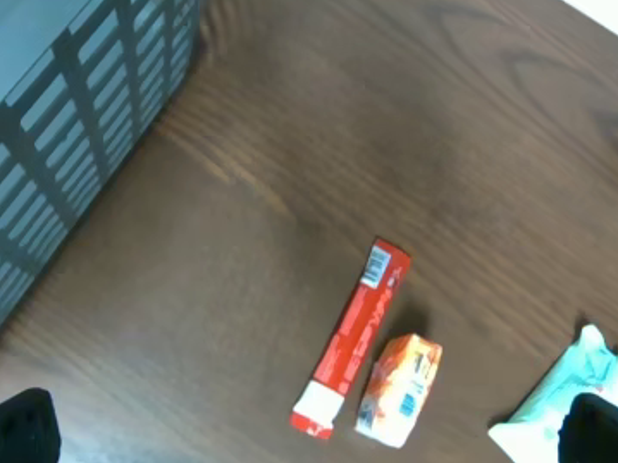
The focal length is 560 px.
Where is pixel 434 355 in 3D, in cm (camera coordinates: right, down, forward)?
(8.7, 8.6, 38.8)

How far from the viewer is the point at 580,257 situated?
0.488 meters

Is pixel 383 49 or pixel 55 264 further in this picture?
pixel 383 49

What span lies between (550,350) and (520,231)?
102mm

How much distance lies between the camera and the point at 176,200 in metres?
0.436

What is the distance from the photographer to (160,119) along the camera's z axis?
17.70 inches

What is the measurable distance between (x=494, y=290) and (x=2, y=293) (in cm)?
36.2

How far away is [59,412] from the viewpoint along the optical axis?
38.6cm

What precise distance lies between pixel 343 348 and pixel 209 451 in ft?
0.397

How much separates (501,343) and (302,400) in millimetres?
171

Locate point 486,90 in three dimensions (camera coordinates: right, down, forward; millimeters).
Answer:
(164, -131, 514)

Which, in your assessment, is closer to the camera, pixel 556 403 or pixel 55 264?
pixel 55 264

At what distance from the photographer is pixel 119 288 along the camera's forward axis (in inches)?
16.25

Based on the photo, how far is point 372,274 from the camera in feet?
1.452

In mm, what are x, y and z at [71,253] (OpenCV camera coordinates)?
(-175, 16, 412)

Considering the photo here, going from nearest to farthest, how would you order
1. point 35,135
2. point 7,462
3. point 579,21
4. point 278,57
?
point 7,462
point 35,135
point 278,57
point 579,21

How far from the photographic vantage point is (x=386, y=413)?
0.374m

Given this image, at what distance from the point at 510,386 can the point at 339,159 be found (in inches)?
9.08

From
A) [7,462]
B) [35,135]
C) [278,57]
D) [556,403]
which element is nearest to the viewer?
[7,462]

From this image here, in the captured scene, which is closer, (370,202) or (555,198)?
(370,202)

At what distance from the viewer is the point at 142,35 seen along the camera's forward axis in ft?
0.934

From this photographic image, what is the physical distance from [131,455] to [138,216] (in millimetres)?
172

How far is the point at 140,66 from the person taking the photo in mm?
308
